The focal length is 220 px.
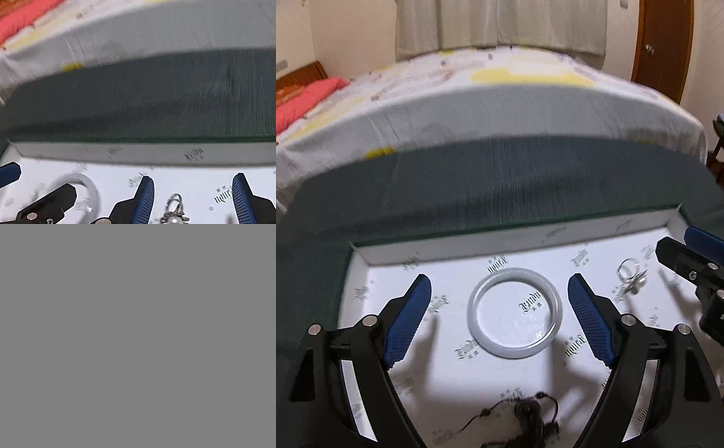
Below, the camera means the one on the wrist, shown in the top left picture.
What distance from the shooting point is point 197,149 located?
0.165m

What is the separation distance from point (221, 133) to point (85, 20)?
42.4 centimetres

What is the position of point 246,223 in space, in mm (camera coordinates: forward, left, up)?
(75, -43, -47)

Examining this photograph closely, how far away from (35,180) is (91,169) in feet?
0.282

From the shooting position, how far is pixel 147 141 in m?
0.180

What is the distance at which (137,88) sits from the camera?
32.9 cm

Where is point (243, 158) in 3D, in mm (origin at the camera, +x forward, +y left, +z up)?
(155, -82, -37)

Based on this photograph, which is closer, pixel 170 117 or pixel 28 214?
pixel 28 214

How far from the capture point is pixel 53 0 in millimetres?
1283

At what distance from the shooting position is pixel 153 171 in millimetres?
191

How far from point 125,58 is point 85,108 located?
14.9cm

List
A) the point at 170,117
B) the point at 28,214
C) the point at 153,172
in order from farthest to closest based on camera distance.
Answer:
the point at 170,117
the point at 153,172
the point at 28,214

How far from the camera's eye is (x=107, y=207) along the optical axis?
0.180 metres

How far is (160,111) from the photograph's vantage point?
27.1 cm

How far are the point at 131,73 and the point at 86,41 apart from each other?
172 mm

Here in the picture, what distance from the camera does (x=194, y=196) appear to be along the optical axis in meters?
0.159

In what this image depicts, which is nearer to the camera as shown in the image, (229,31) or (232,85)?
(232,85)

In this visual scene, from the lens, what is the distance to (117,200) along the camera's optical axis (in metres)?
0.182

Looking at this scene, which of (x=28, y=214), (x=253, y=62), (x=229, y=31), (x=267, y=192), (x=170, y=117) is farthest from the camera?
(x=229, y=31)

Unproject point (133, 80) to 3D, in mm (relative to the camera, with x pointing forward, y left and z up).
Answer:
(353, 8, 51)

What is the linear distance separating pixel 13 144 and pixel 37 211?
0.611 ft

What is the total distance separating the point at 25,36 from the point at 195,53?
0.759 m

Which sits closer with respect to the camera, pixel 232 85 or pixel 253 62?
pixel 232 85
